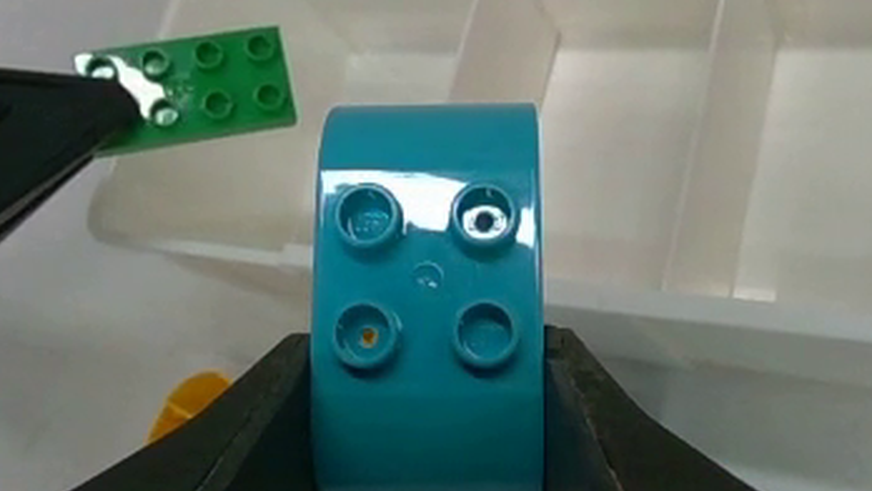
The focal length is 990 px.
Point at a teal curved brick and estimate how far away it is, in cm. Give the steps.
Position in the image: (429, 299)
Endpoints: (311, 310), (542, 310)
Size in the image = 542 - 311 = 231 px
Physical size ≈ 3.1 cm
Depth = focal length × physical size / size in the image = 990 × 3.1 / 231 = 13.3 cm
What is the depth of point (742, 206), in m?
0.330
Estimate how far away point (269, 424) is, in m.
0.106
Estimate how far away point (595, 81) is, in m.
0.382
